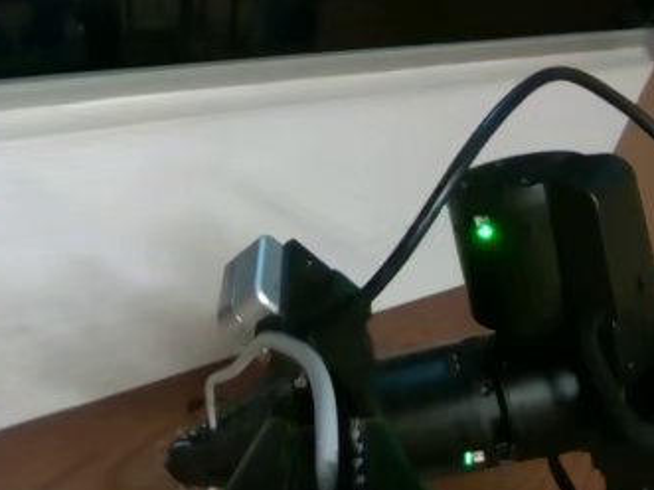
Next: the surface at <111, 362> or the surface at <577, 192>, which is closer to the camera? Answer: the surface at <577, 192>
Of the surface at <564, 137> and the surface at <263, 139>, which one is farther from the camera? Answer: the surface at <564, 137>
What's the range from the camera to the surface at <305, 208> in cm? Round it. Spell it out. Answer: seventy-one centimetres
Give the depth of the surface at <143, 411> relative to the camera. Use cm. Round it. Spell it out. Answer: seventy-four centimetres
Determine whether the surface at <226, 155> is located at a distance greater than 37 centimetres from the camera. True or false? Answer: true
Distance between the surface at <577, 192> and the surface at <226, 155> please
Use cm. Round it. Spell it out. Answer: forty-four centimetres
